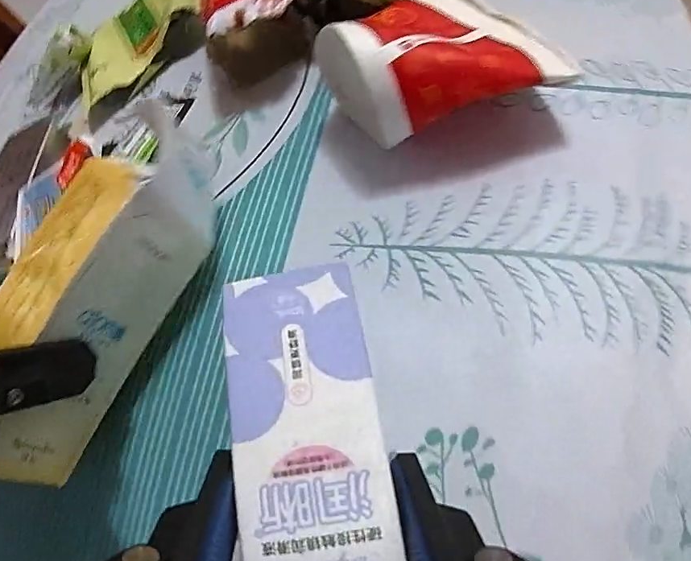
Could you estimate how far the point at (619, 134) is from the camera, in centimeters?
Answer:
16.8cm
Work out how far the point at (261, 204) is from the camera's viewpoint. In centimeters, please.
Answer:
20.4cm
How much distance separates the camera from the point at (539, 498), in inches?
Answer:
5.0in
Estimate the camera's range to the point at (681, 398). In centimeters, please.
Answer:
12.4cm
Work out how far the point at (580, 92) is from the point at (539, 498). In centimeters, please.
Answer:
15.9cm
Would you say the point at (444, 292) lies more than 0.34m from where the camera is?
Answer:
no
